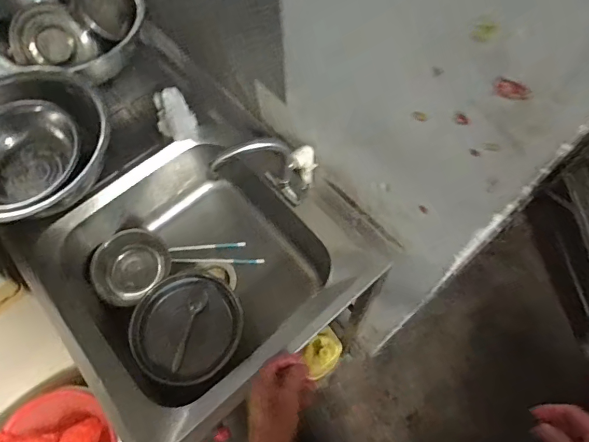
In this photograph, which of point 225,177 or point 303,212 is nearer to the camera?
point 303,212

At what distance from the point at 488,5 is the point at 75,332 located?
73.3 cm

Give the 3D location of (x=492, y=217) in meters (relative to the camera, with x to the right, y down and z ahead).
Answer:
(0.236, -0.004, 0.500)

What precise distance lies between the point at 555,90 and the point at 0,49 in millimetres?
1054

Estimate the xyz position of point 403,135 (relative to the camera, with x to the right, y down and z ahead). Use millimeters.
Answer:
(140, -110, 535)

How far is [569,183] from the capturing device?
1.615m

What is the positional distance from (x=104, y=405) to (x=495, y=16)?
713mm

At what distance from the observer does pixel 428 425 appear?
133.5cm

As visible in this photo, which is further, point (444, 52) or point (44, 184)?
point (44, 184)

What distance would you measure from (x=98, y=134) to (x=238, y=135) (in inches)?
11.11

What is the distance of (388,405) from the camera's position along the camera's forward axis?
1.374 m

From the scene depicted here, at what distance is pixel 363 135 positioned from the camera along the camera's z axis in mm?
608

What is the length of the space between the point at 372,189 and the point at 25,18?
794 mm

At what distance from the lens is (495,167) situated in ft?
1.469

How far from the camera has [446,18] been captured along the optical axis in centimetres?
37.6

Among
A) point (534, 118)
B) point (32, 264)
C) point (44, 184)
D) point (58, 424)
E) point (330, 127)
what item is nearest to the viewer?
point (534, 118)

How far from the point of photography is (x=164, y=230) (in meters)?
0.996

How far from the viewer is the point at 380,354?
140.4cm

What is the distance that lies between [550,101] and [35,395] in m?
1.331

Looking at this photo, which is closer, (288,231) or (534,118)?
(534,118)

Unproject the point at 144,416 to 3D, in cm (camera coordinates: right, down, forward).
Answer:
(-23.5, 30.6, 64.1)

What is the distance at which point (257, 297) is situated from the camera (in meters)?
0.893

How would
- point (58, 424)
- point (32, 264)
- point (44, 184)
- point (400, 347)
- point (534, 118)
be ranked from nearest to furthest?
point (534, 118) < point (32, 264) < point (44, 184) < point (58, 424) < point (400, 347)
